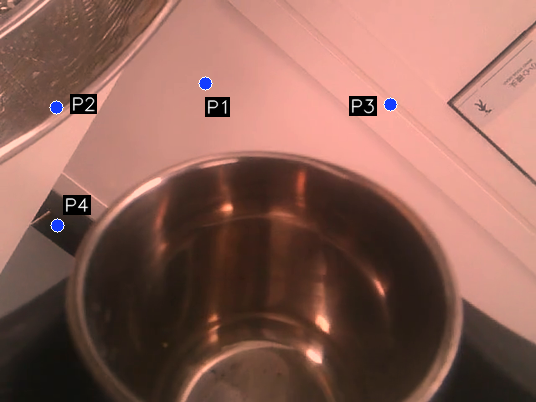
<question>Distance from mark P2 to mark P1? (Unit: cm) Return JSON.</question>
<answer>{"result_cm": 66.4}</answer>
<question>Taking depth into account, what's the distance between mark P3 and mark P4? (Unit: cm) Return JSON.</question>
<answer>{"result_cm": 81.2}</answer>
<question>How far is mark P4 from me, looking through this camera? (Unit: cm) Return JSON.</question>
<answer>{"result_cm": 100.8}</answer>
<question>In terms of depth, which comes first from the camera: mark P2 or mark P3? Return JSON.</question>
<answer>{"result": "mark P2"}</answer>
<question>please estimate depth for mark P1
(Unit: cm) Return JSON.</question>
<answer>{"result_cm": 82.0}</answer>
